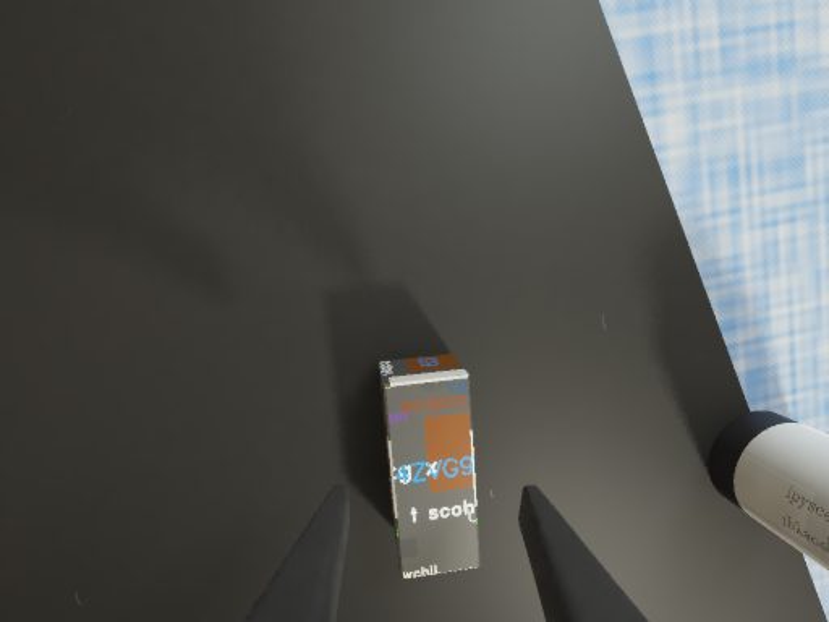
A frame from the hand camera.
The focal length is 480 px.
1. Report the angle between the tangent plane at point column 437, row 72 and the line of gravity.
90 deg
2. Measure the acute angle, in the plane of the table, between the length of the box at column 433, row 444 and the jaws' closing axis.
84 deg
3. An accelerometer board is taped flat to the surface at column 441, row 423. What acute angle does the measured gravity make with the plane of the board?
90 deg
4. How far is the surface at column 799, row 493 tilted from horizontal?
90 deg
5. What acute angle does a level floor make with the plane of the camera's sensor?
11 deg
